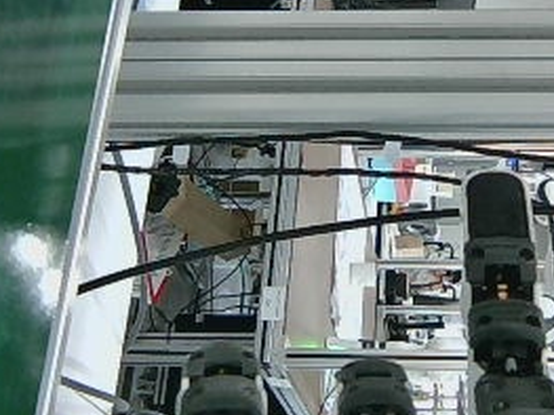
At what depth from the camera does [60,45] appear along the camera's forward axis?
289 mm

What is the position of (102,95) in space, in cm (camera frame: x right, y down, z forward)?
(-5.7, -3.7, 32.9)

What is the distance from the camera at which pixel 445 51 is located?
17.97 inches

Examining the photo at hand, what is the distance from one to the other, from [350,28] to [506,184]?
0.816ft

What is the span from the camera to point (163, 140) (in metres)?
0.496

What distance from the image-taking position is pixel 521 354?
8.49 inches

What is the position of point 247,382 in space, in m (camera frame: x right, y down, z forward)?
(-0.006, 0.036, 0.209)

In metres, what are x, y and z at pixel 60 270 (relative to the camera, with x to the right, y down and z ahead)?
(-0.062, 0.018, 0.294)

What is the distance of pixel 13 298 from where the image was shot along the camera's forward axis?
0.260m

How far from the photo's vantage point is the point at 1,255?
25.2 cm

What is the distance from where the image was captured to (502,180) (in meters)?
0.239

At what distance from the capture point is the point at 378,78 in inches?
18.13

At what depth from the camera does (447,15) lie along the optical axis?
464 mm
